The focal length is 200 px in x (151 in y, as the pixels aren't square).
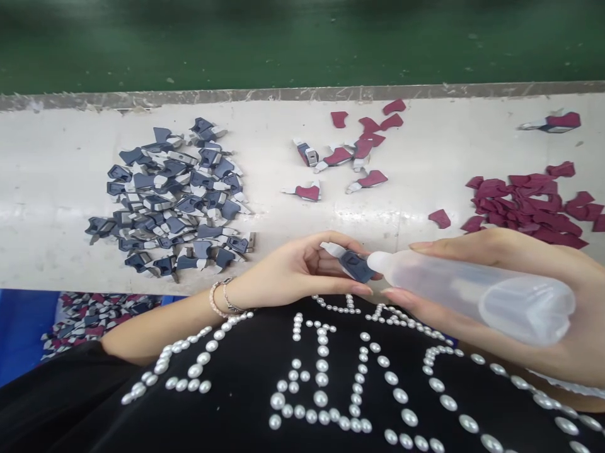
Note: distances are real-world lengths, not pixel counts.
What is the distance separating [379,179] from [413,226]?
0.105 meters

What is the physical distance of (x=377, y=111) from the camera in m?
0.295

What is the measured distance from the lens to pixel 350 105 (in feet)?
0.972

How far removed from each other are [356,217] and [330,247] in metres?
0.135

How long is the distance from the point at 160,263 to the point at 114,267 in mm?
96

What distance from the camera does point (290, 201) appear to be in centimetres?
30.1

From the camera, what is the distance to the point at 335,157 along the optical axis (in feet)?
0.930

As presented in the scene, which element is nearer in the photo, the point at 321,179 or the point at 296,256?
the point at 296,256

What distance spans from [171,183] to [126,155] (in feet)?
0.351

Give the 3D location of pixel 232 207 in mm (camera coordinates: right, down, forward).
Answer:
(-105, -38, 288)

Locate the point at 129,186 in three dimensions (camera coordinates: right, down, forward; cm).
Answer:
(-25.6, -7.9, 27.4)

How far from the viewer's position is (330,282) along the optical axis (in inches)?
6.96

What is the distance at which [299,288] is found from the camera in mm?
175

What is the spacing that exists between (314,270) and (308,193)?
0.144 metres

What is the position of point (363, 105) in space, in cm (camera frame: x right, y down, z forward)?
(9.2, -24.4, 29.6)

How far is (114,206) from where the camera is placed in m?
0.315

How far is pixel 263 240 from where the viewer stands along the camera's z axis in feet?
1.001

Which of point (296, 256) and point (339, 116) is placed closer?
point (296, 256)

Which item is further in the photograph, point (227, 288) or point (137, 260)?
point (137, 260)

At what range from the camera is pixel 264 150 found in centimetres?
29.9

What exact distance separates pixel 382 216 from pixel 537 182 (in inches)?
8.58
